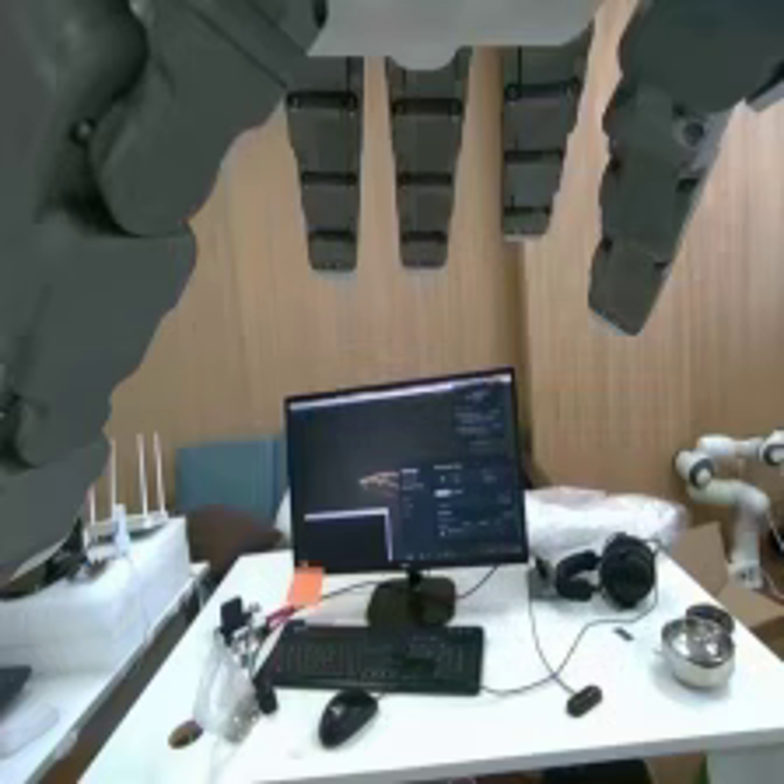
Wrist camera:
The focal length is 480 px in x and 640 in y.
Query: Actual length of the dark monitor at (414, 477), please. Report lengths in centimeters.
Result: My estimate is 52.4 cm.
Query: Which is the far one, the metal bowl at (698, 652) or the dark monitor at (414, 477)?
Result: It would be the dark monitor.
Query: How far is the metal bowl at (698, 652) from the dark monitor at (414, 477), in centimeters?
Result: About 58.0 cm apart.
